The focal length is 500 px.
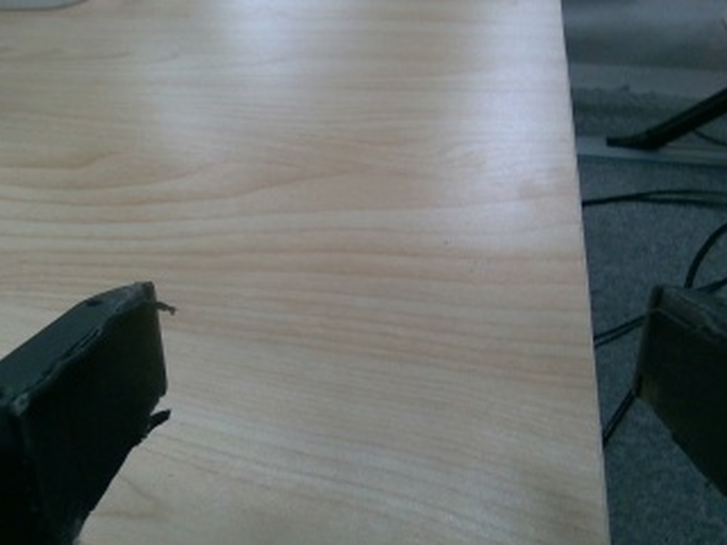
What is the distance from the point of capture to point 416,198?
0.609 ft

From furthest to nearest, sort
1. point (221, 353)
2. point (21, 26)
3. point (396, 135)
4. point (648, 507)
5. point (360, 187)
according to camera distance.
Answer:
point (648, 507) → point (21, 26) → point (396, 135) → point (360, 187) → point (221, 353)

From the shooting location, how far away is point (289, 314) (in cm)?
15.2

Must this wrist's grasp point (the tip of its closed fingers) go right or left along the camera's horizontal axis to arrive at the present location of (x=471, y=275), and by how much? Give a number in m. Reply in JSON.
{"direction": "right", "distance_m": 0.027}

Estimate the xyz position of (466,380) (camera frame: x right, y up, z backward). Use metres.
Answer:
(0.028, -0.029, -0.134)

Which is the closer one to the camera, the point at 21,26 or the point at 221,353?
the point at 221,353

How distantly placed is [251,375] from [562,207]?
12.2 centimetres

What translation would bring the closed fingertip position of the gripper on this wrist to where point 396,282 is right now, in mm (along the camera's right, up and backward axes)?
(3, 3, -46)

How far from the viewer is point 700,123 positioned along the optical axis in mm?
1145

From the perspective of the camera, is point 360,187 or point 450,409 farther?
point 360,187

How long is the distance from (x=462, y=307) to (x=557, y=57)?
174mm

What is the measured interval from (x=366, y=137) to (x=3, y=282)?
0.148m

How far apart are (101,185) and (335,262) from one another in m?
0.112

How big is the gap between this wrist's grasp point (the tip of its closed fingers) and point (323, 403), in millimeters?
39

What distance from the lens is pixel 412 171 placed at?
197 millimetres

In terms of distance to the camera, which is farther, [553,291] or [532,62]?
[532,62]

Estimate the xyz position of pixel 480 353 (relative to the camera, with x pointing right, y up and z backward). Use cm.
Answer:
(3.3, -2.3, -13.9)

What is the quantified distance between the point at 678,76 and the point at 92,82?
1691mm

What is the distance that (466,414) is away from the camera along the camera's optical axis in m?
0.127

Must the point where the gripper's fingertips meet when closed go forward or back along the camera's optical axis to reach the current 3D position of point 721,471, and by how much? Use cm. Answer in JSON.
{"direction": "back", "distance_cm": 4.2}

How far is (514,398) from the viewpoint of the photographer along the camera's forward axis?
12.9 centimetres

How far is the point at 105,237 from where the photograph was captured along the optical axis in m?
0.182

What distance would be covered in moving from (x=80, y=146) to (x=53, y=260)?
7.6cm

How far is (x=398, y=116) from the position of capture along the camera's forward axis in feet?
0.737

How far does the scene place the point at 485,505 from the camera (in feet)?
0.368

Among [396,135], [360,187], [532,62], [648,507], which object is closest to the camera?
[360,187]

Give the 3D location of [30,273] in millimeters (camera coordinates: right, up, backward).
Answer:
(-117, 0, -171)
